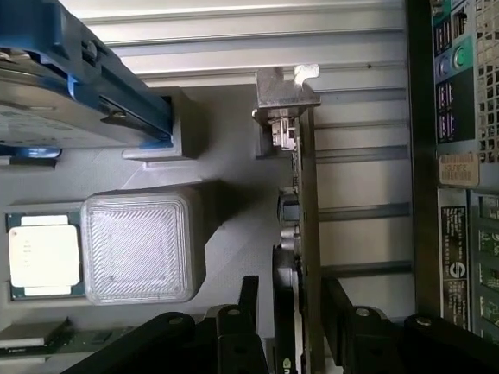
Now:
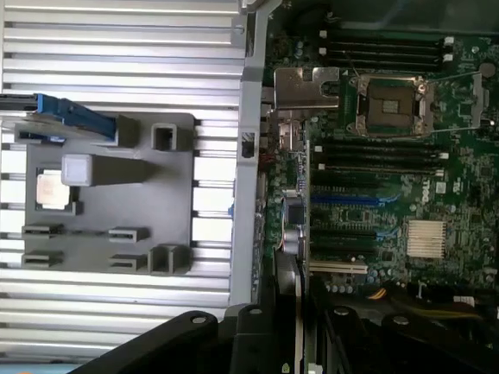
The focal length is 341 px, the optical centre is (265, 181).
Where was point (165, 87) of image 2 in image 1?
[246, 37]
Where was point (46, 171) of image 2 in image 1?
[26, 220]
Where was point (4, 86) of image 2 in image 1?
out of view
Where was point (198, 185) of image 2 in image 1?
[327, 218]
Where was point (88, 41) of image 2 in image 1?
out of view
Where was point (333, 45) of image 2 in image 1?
out of view
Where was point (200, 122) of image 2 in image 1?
[321, 97]
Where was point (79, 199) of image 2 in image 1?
hidden
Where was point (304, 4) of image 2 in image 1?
out of view
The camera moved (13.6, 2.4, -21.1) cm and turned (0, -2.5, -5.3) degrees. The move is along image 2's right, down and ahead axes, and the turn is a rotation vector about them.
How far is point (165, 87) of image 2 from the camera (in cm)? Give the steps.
In image 1: (246, 37)
Lens distortion: small
Without the rotation = (246, 37) rotated by (0, 2.5, 5.3) degrees = (274, 37)
Shift in x = 274 - 165 = 109 px
Pixels from centre = 274 - 265 = 9 px
Depth = (focal length · move right - pixels from centre · move ahead) / shift = (341 · 13.6 - 9 · (-21.1)) / 109 = (4637.6 - (-189.9)) / 109 = 4827.5 / 109 = 44.3 cm
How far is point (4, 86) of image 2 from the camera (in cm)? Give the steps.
In image 1: out of view, so can't triangulate
Depth by eye ≈ 44.8 cm
